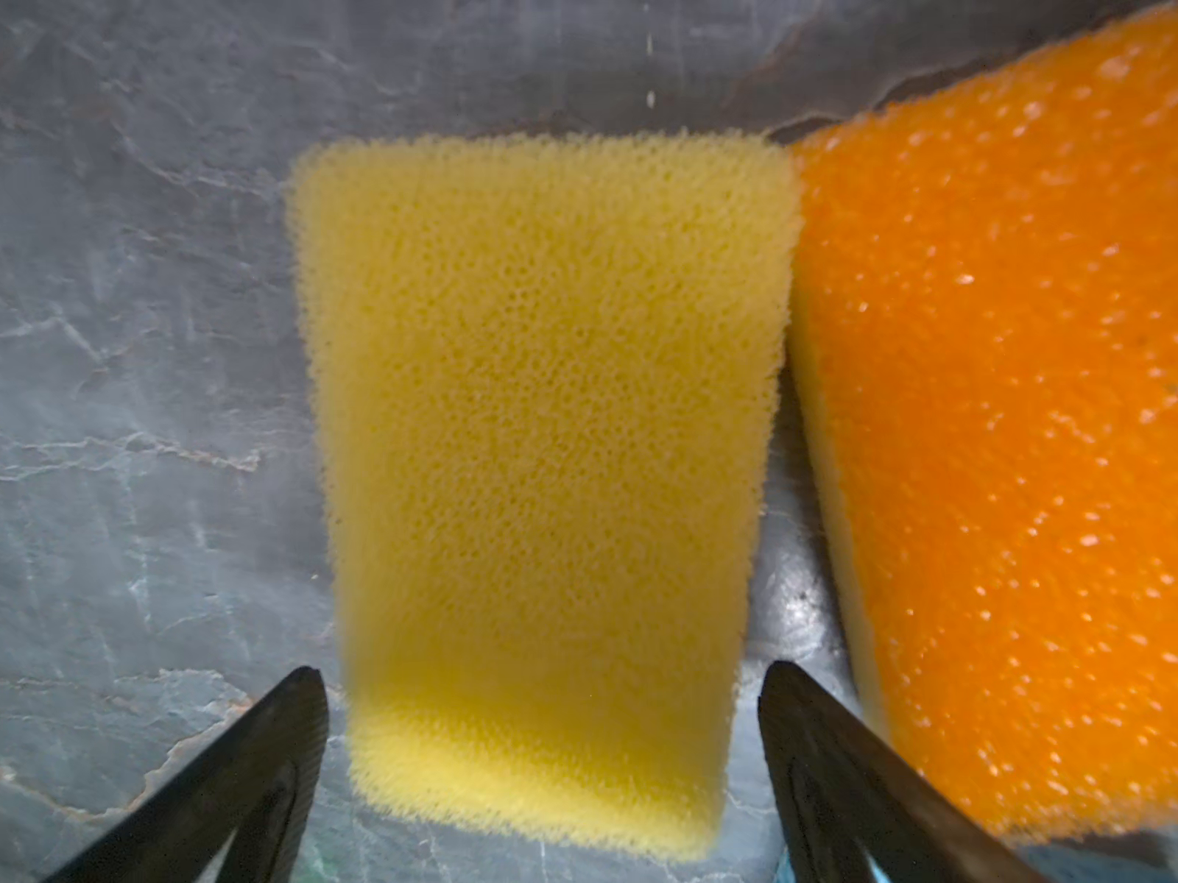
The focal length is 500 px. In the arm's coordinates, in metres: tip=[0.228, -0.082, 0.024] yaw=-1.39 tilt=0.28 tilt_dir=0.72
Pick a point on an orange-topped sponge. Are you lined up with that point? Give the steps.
Orange-topped sponge: pixel (1031, 427)
Where the gripper would land: (552, 637)
Error right in the picture ≈ 0.070 m
Error up in the picture ≈ 0.053 m
Picture right, in the arm's axes = (cos(yaw), sin(yaw)) = (cos(-1.39), sin(-1.39)) = (0.180, -0.984)
Picture up, in the arm's axes = (-sin(yaw), cos(yaw)) = (0.984, 0.180)
Move = error right · picture right + error up · picture up = 0.070 · (0.180, -0.984) + 0.053 · (0.984, 0.180) = (0.065, -0.059) m
Target = tip + move = (0.228, -0.082) + (0.065, -0.059) = (0.293, -0.141) m
Distance to move = √(0.065² + (-0.059)²) = 0.088 m
Lined up (within 0.02 m)? 0.088 ≥ 0.02, so no
